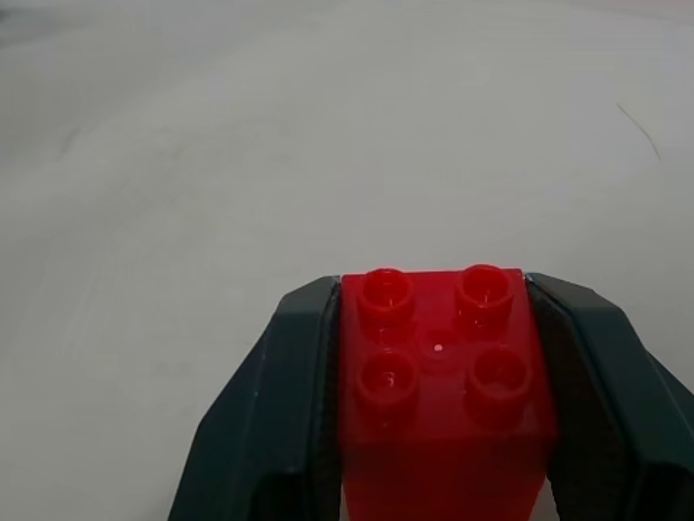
### Camera-to-red cube seen at <446, 396> range? Measure in cm.
7.6

### Camera-to-spot at pixel <563, 333> range? Measure in cm.
7.3

### Camera-to-spot at pixel <462, 314> range? Measure in cm.
8.2

### Camera-to-spot at pixel <684, 429> range? Measure in cm.
6.0

### Camera-to-spot at pixel <145, 231> range? Measure in cm.
15.5

